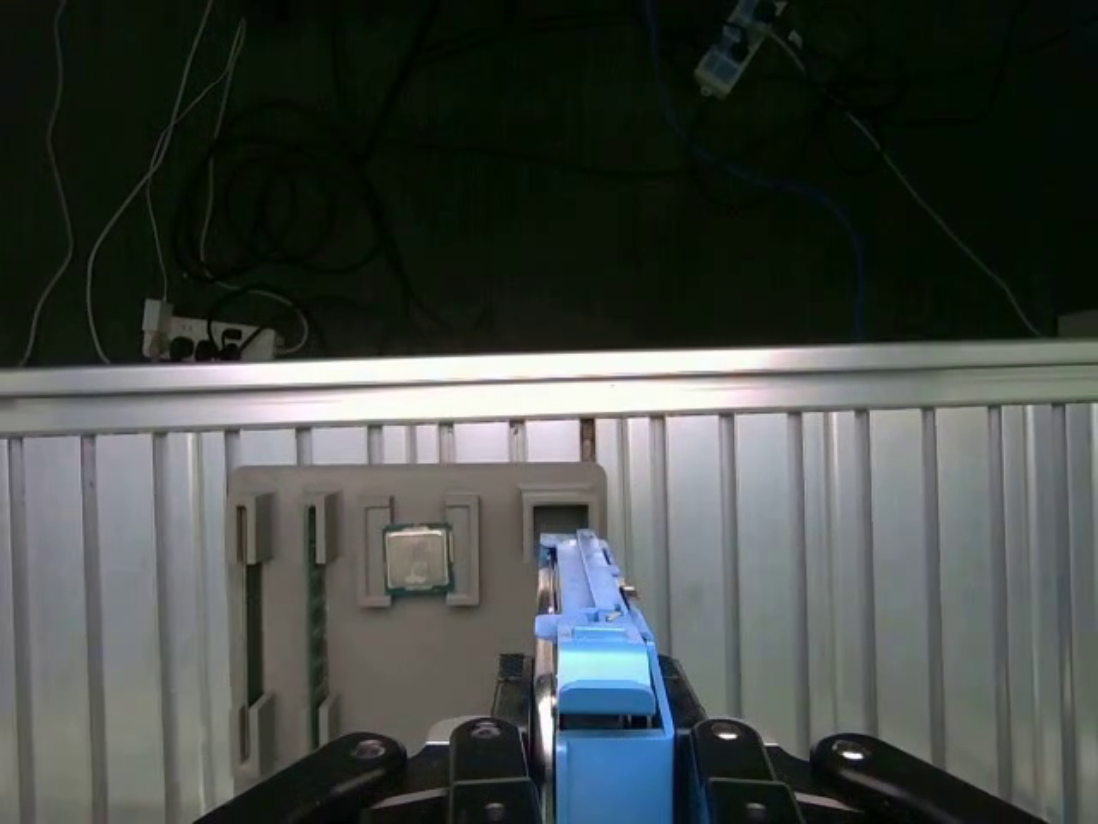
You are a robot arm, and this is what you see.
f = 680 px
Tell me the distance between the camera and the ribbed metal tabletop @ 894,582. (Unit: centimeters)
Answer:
38.9 cm
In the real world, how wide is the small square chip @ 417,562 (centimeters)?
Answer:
3.5 cm
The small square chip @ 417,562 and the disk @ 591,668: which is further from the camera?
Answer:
the small square chip
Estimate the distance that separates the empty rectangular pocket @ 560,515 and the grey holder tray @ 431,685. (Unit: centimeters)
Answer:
11.6 cm
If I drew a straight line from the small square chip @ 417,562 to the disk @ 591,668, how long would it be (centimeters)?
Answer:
24.8 cm
